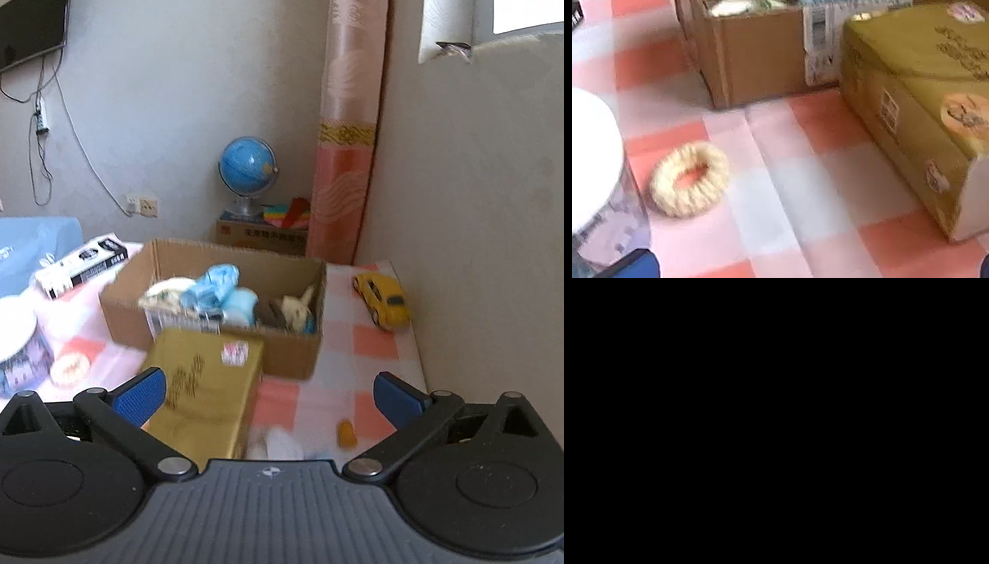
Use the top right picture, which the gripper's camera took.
> Give me the width of the cream scrunchie at (689, 179), please. Give it in mm. Just the number.
46
> How far is it from the cream scrunchie at (689, 179) over to the cardboard box at (759, 47), in mm? Just the number.
88
> Which is more close to camera, the gold tissue pack at (968, 101) or the cardboard box at (759, 47)?
gold tissue pack
